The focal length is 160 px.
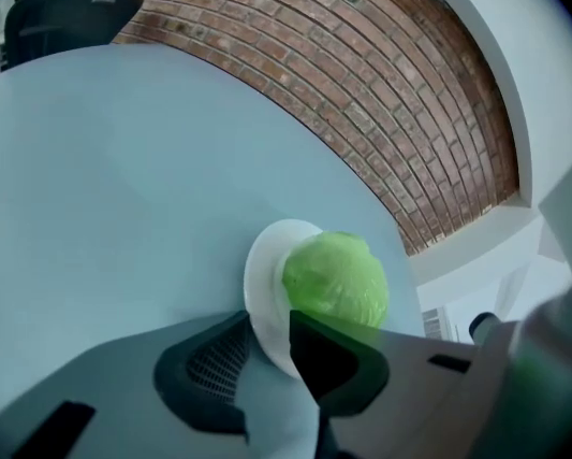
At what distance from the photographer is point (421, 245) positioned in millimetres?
745

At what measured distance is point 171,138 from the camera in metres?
0.14

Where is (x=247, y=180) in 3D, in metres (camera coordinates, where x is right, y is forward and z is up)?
(-0.045, 0.182, 0.058)

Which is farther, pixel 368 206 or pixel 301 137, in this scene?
pixel 368 206

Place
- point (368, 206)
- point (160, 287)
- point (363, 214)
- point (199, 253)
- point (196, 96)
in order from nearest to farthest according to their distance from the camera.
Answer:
1. point (160, 287)
2. point (199, 253)
3. point (196, 96)
4. point (363, 214)
5. point (368, 206)

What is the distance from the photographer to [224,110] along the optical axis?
24.3 centimetres

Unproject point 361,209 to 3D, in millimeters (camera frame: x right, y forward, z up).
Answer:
(193, 398, 53)

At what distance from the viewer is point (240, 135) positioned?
22.7 centimetres

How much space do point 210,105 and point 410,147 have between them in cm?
62.8

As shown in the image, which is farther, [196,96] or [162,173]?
[196,96]

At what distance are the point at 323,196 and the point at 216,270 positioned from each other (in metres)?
0.23

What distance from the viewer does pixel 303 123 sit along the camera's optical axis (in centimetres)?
49.8

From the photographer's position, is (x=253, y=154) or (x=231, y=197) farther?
(x=253, y=154)

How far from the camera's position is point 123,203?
83 millimetres

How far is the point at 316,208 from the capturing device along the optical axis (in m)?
0.25

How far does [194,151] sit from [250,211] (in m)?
0.10

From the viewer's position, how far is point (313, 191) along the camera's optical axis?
274mm

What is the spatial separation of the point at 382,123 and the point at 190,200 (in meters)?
0.61

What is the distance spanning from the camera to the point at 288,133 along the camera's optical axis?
0.36m

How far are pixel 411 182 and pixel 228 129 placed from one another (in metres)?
0.68

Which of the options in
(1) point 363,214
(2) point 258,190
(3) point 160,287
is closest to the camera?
(3) point 160,287

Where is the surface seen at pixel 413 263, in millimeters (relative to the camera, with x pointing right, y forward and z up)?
(711, 771, -184)

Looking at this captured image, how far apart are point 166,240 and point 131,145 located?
10.8cm
